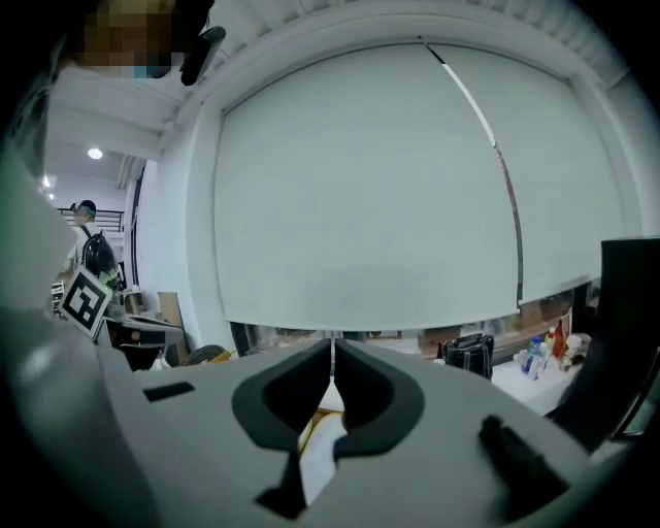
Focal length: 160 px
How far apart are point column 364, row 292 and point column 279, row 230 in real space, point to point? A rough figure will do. approx. 52 centimeters
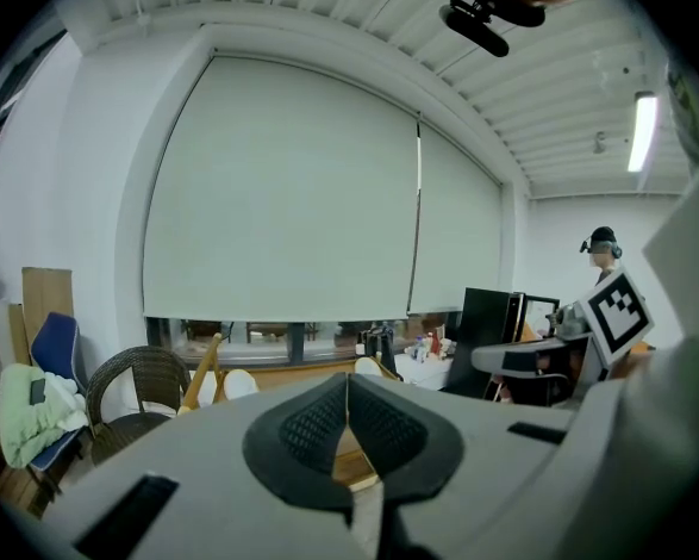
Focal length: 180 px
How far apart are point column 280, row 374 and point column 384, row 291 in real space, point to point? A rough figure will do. approx. 88 centimeters
